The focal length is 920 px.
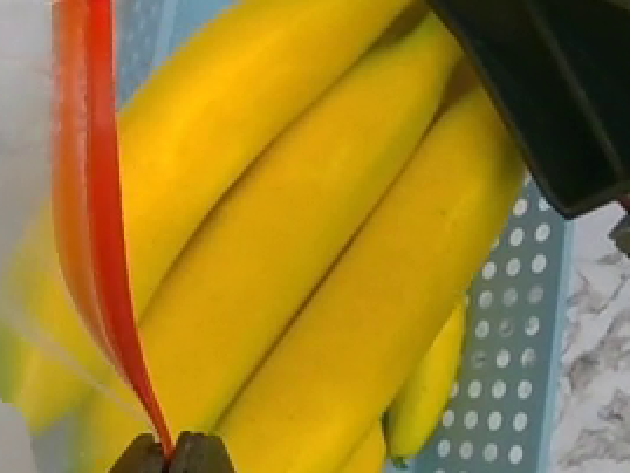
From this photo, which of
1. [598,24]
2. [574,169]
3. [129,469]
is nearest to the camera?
[129,469]

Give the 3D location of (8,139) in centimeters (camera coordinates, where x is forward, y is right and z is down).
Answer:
(35.7, -12.1, -3.8)

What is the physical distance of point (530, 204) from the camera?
1.462 ft

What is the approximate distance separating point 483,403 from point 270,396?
0.704ft

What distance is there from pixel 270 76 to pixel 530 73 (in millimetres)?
64

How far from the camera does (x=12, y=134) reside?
358mm

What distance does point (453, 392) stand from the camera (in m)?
0.449

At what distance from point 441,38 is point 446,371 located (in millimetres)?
185

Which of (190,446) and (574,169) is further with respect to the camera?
(574,169)

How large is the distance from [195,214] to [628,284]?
40.4cm

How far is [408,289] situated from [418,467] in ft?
0.763

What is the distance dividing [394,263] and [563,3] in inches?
2.99

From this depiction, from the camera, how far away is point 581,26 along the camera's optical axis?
8.47 inches

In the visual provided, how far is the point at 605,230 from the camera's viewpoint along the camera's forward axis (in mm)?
568

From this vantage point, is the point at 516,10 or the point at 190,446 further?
the point at 516,10

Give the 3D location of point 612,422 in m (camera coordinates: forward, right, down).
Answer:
(0.550, 0.174, 0.110)

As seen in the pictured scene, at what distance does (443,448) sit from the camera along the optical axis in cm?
44.9

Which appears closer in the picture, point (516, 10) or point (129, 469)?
point (129, 469)

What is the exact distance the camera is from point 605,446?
0.544 meters

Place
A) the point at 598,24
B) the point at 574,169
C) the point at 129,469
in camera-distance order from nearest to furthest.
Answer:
the point at 129,469 < the point at 598,24 < the point at 574,169

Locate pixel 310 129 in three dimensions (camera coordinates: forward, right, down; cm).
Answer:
(24.6, -0.2, -2.7)

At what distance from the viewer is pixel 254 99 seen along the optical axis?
23.9 cm

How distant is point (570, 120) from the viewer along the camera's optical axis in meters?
0.236
